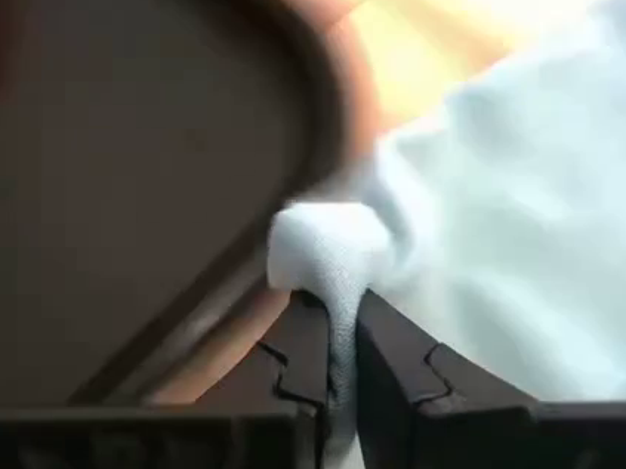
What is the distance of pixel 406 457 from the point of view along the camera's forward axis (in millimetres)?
67

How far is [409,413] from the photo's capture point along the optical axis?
2.54 inches

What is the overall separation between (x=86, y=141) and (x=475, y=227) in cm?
14.5

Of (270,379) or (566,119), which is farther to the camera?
(566,119)

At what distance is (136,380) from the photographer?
0.151m

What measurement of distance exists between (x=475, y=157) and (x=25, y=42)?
18.3 cm

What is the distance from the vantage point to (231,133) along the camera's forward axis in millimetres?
177

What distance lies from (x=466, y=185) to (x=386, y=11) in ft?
0.262

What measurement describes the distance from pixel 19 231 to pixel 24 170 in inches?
0.94

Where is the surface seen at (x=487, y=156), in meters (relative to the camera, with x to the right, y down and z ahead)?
(0.061, -0.028, 0.170)

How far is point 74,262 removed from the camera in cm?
16.8

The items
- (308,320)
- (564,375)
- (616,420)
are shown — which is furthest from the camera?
(564,375)

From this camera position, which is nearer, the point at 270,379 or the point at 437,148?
the point at 270,379

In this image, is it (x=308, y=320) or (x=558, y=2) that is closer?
(x=308, y=320)

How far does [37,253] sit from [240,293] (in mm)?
77

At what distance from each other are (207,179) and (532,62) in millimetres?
127

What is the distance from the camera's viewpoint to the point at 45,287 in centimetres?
16.6

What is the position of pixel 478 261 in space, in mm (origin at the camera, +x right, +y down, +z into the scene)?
(54, 9, 159)

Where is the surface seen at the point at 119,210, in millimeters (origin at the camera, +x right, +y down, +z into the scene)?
(-70, -9, 172)

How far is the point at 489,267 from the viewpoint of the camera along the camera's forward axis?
159 millimetres

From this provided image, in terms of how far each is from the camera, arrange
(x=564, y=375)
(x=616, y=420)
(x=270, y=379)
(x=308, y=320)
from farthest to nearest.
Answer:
(x=564, y=375) > (x=308, y=320) > (x=270, y=379) > (x=616, y=420)

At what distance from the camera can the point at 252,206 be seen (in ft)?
0.552

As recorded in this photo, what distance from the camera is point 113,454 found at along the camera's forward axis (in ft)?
0.110
